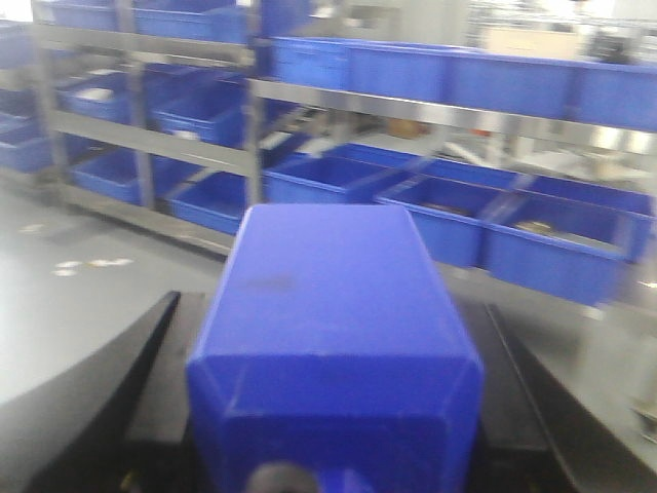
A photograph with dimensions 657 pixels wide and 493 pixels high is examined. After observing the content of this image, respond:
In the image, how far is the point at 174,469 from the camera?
3.04 inches

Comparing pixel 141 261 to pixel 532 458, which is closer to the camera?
pixel 532 458

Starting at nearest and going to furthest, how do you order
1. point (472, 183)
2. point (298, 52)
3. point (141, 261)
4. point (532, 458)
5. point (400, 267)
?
1. point (532, 458)
2. point (400, 267)
3. point (298, 52)
4. point (472, 183)
5. point (141, 261)

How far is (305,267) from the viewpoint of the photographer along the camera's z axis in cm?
9.9

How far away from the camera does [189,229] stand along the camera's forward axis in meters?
2.481

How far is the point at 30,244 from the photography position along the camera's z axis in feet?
8.901

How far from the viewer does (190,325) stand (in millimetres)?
102

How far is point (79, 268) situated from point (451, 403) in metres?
2.702

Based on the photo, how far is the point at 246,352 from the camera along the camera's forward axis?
0.076 metres

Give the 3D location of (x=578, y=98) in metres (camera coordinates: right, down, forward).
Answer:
(0.718, -0.343, 1.402)

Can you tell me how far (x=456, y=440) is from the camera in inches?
2.95

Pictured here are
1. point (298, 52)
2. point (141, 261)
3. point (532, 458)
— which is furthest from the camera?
point (141, 261)

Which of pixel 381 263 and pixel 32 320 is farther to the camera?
pixel 32 320

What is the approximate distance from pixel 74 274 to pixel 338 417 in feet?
8.728

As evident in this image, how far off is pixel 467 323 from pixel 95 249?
109.89 inches

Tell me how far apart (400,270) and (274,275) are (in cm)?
2.4

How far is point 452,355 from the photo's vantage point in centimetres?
7.5

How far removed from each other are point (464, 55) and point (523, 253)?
0.626 m

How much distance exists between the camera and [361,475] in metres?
0.076

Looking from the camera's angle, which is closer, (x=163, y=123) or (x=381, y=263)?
(x=381, y=263)

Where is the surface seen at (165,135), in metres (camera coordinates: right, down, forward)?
(-0.654, -0.392, 2.256)

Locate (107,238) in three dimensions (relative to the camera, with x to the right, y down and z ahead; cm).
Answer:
(-109.6, 7.7, 272.2)
